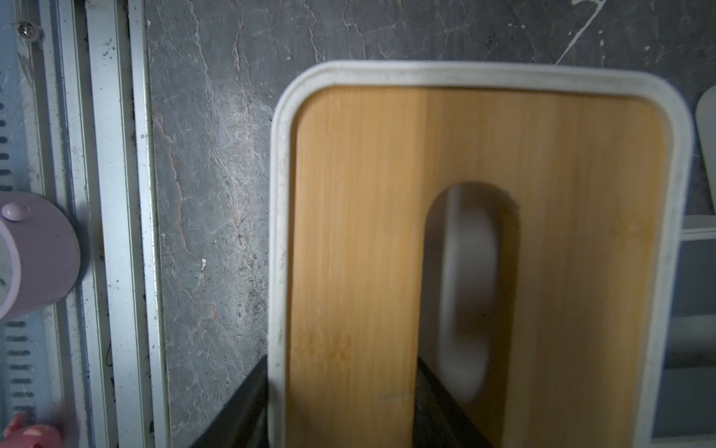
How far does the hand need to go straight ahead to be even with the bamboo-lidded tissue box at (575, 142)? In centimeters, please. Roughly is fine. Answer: 1 cm
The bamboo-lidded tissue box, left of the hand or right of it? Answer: right
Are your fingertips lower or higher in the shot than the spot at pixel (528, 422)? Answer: higher
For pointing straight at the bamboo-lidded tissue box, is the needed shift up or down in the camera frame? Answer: up
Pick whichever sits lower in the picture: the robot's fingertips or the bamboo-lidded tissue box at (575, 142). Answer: the robot's fingertips
